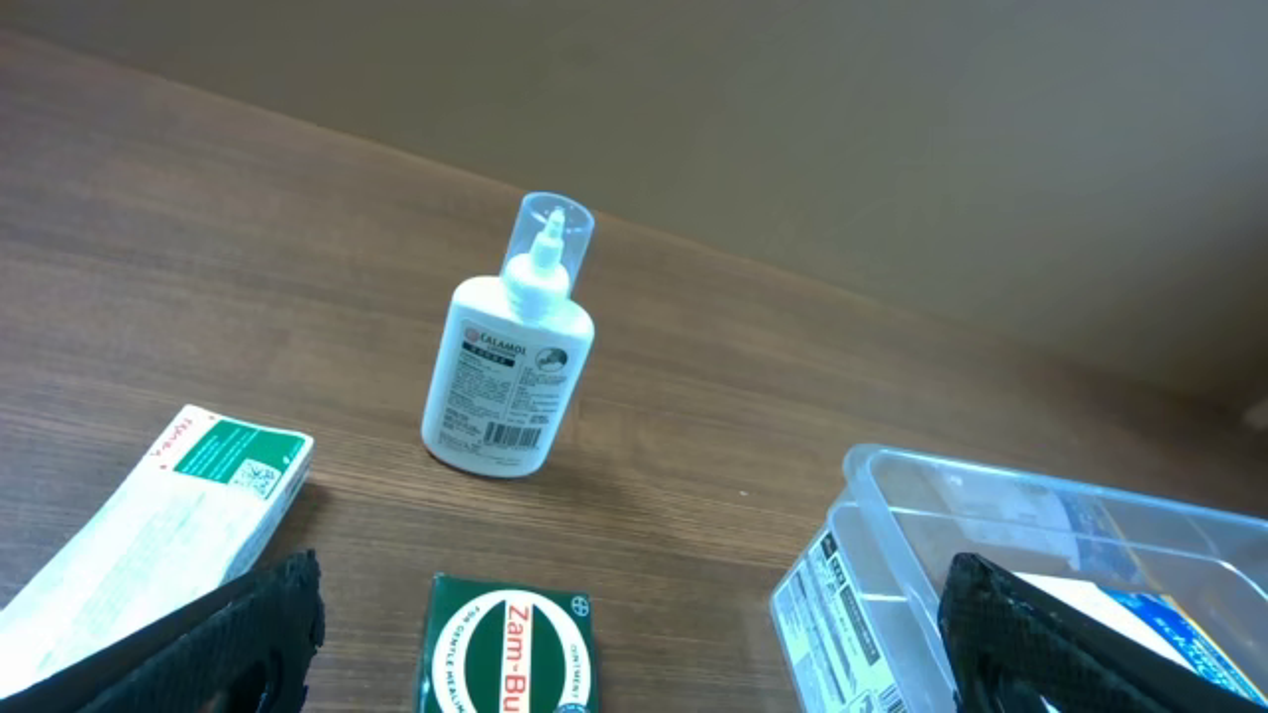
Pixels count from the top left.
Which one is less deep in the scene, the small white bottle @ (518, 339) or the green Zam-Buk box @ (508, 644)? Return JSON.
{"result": "green Zam-Buk box"}
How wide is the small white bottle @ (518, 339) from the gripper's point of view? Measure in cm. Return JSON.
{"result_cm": 6.1}
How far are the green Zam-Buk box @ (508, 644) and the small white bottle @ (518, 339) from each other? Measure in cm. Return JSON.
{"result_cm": 11.5}
